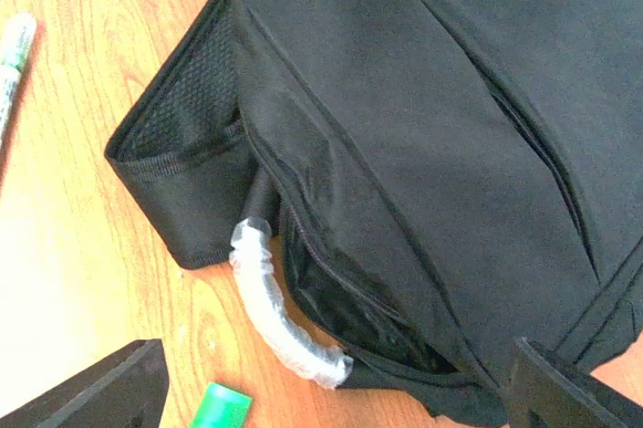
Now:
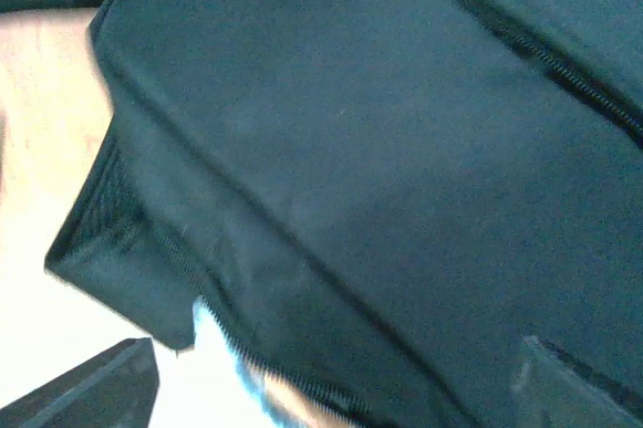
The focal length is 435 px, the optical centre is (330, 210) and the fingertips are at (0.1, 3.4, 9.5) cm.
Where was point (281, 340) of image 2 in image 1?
[349, 242]
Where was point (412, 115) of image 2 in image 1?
[446, 125]
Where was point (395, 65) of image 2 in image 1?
[438, 92]
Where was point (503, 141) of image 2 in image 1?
[491, 156]
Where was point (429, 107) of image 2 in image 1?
[455, 123]
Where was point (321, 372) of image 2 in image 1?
[368, 271]
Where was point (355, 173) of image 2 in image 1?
[412, 148]
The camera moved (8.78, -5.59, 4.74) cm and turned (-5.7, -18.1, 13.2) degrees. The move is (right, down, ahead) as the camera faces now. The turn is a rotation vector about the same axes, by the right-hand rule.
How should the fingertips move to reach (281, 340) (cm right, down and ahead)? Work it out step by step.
In image 1: (349, 242)
Lens distortion: small
Corrected for the turn = (349, 242) rotated by (5.7, 18.1, -13.2) degrees = (494, 177)
Shift in x = 494 - 281 = 213 px
Pixels from centre = 494 - 330 = 164 px
Depth = (focal length · move right - pixels from centre · move ahead) / shift = (435 · 8.78 - 164 · 4.74) / 213 = (3819.3 - 777.36) / 213 = 3041.94 / 213 = 14.3 cm
Right of the camera = (x - centre x) · depth / focal length = (281 - 330) · 14.3 / 435 = -1.6 cm
Down from the camera = (y - centre y) · depth / focal length = (340 - 210) · 14.3 / 435 = 4.3 cm
Offset = (right, down, depth) - fingertips = (-1.6, 4.3, 14.3) - (0.1, 3.4, 9.5) = (-1.7, 0.9, 4.8) cm
Between the fingers? no
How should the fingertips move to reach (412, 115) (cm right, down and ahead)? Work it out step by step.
In image 1: (446, 125)
Lens distortion: small
Corrected for the turn = (446, 125) rotated by (5.7, 18.1, -13.2) degrees = (584, 16)
Shift in x = 584 - 412 = 172 px
Pixels from centre = 584 - 330 = 254 px
Depth = (focal length · move right - pixels from centre · move ahead) / shift = (435 · 8.78 - 254 · 4.74) / 172 = (3819.3 - 1203.96) / 172 = 2615.34 / 172 = 15.2 cm
Right of the camera = (x - centre x) · depth / focal length = (412 - 330) · 15.2 / 435 = 2.9 cm
Down from the camera = (y - centre y) · depth / focal length = (115 - 210) · 15.2 / 435 = -3.3 cm
Offset = (right, down, depth) - fingertips = (2.9, -3.3, 15.2) - (0.1, 3.4, 9.5) = (2.8, -6.7, 5.7) cm
Between the fingers? no
